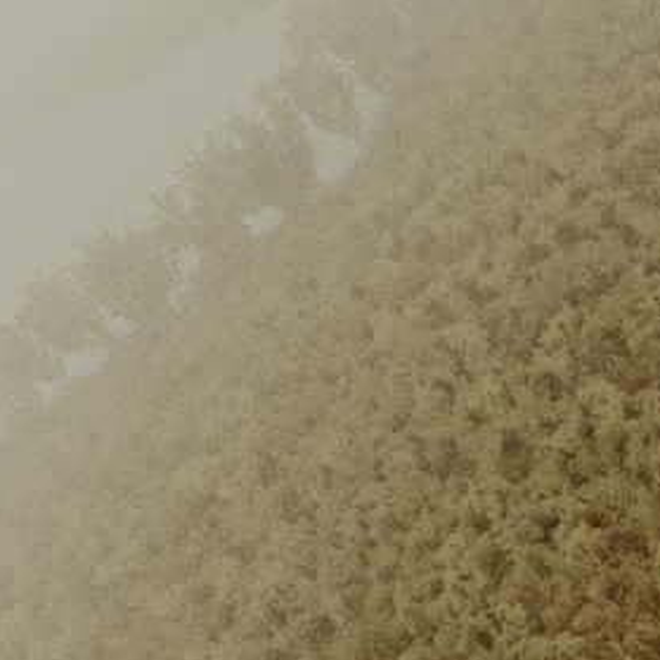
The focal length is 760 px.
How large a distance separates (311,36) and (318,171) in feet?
24.2

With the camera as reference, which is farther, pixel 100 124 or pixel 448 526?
pixel 100 124

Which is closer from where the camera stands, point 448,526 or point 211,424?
point 448,526

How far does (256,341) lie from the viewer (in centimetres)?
1407

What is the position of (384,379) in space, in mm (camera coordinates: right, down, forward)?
(829, 690, 10741)

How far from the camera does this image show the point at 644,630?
6.82m

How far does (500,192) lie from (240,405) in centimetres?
550

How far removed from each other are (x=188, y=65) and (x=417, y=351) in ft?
90.5

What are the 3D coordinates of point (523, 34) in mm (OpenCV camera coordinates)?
(4292, -6517, 15922)

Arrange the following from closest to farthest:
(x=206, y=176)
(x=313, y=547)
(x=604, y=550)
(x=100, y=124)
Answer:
(x=604, y=550) → (x=313, y=547) → (x=206, y=176) → (x=100, y=124)

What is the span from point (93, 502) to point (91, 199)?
62.7 ft

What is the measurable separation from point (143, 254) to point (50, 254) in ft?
37.1

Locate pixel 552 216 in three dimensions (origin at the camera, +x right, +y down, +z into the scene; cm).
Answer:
(346, -176, 1123)

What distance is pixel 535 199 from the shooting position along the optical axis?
38.1ft

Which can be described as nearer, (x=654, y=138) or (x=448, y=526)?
(x=448, y=526)

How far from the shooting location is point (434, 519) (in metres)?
8.99

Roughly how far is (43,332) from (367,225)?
890cm

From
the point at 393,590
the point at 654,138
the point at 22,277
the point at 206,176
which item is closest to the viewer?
the point at 393,590

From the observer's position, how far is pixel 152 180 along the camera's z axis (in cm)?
2689

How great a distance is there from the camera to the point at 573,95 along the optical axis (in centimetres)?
1226

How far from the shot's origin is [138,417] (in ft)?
46.6

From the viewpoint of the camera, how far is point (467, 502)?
336 inches
